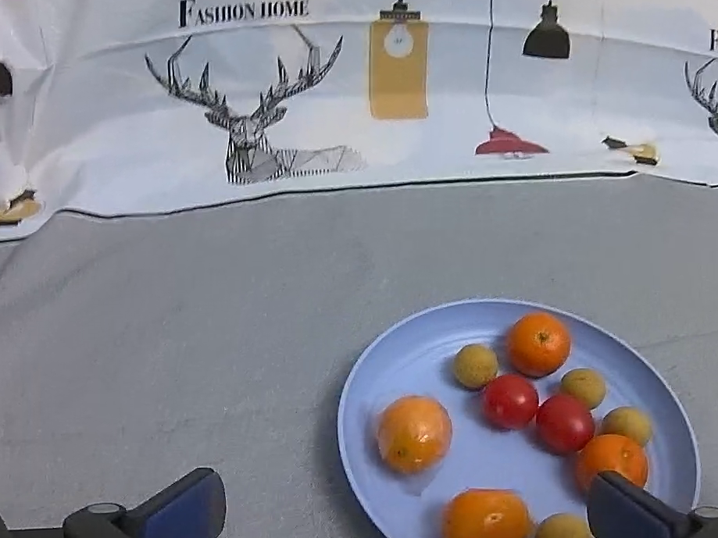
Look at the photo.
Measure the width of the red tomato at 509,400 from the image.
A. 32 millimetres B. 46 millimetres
A.
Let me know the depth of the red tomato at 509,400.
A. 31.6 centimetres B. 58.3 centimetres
A.
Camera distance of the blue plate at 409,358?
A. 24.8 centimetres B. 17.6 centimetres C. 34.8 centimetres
C.
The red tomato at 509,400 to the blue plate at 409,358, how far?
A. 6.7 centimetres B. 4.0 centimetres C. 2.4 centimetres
A.
